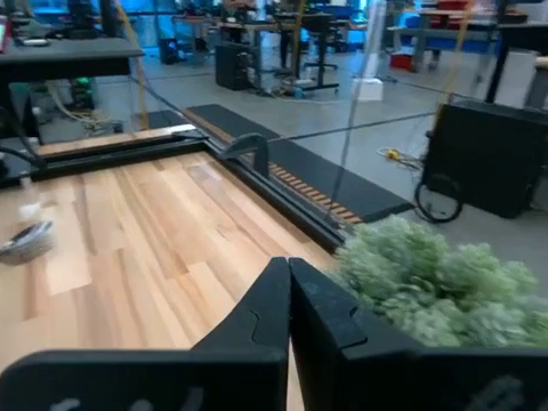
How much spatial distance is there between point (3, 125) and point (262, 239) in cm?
46.2

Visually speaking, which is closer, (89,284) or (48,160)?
(89,284)

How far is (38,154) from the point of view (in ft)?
2.015

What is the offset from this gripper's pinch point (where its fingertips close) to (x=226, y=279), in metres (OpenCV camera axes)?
(-0.056, 0.059, 0.282)

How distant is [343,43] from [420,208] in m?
4.696

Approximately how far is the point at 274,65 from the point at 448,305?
5311 mm

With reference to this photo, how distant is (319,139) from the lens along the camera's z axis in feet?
10.918

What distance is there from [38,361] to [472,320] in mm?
195

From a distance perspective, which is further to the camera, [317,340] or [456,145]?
[456,145]

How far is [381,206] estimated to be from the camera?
230.5cm

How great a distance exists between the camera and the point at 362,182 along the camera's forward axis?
102.33 inches

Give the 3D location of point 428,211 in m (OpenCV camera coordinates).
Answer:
(0.914, 0.038, 2.236)

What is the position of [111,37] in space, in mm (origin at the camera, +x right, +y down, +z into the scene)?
(-598, -619, 1322)

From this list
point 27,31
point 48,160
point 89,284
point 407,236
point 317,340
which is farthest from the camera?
point 27,31

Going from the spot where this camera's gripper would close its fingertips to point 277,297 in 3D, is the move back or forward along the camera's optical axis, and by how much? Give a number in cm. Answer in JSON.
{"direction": "back", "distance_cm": 3.2}

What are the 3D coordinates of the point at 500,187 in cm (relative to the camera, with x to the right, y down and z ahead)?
(128.8, -10.0, 216.0)

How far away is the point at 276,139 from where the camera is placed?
327.3 cm

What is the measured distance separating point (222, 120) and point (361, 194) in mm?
1881

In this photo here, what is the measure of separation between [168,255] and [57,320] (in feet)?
0.430

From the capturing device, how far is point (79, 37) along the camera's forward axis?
1.194 meters

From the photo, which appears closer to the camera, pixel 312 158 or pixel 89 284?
pixel 89 284

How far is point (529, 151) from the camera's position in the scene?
78.78 inches

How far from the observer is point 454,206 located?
232.1 centimetres

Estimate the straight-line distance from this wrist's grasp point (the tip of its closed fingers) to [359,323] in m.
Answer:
0.043

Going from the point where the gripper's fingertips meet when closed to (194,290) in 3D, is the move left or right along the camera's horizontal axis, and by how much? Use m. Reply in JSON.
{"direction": "left", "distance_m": 0.086}

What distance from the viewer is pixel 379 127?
3.762 m

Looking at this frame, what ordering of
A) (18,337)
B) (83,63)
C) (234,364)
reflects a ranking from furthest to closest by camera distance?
(83,63), (18,337), (234,364)
